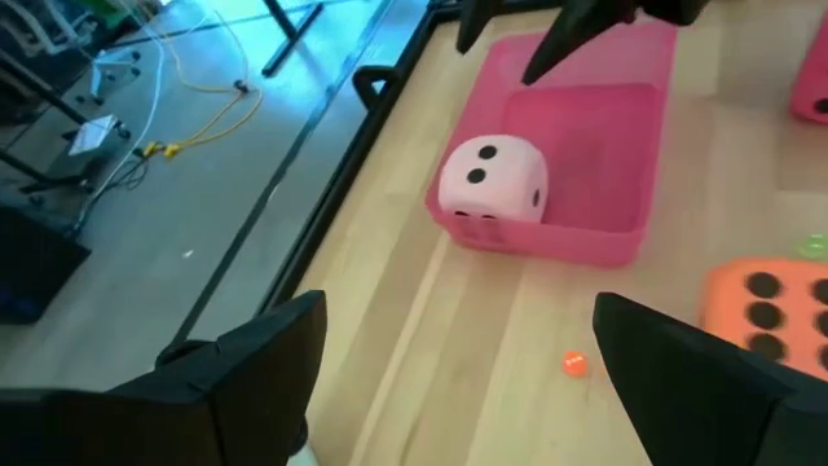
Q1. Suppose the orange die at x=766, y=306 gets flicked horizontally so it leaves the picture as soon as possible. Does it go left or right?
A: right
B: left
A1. A

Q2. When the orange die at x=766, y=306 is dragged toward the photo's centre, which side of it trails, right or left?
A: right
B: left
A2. A

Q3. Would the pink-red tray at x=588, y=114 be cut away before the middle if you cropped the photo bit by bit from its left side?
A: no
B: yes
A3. A

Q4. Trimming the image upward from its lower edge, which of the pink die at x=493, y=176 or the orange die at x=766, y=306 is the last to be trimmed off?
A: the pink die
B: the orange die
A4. A

